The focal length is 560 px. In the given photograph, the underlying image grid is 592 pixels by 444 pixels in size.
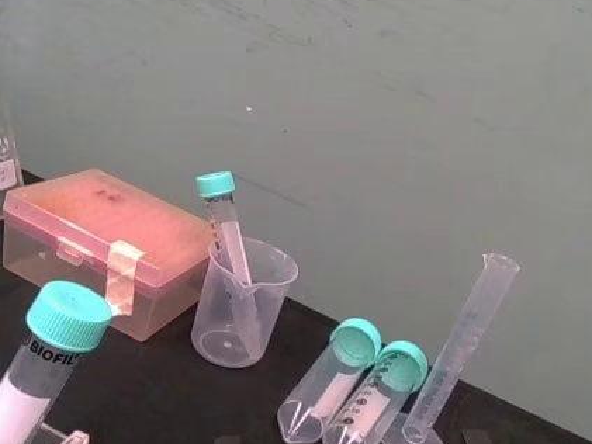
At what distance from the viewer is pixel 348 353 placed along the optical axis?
39.2 centimetres

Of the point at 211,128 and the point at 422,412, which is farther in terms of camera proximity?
the point at 211,128

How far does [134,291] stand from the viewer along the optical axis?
336mm

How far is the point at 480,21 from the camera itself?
0.58m

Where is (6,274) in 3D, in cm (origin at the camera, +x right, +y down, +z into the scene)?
(-19.0, 3.5, 36.8)

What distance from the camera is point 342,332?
1.311 feet

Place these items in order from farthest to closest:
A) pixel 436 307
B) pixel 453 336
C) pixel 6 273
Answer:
pixel 436 307 > pixel 6 273 > pixel 453 336

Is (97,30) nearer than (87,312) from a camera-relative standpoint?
No

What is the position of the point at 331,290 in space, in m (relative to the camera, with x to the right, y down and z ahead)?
(0.047, 0.091, 0.730)

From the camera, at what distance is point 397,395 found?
0.36 meters

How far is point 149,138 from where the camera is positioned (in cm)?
76.9

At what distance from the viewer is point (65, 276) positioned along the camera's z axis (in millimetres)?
346

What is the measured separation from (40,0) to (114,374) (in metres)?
0.64

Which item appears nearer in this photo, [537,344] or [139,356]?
[139,356]

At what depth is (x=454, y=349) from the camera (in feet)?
1.04

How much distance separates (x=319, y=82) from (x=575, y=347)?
0.44m

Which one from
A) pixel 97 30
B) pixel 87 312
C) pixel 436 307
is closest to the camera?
pixel 87 312

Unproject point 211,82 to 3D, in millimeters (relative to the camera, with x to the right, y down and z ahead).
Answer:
(-105, -174, 711)

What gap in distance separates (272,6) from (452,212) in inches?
12.51

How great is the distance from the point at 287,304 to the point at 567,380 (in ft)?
1.35

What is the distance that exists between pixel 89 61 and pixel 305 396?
0.61 m

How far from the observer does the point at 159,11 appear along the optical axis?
71.1 cm

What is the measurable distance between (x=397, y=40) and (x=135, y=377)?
0.46 metres
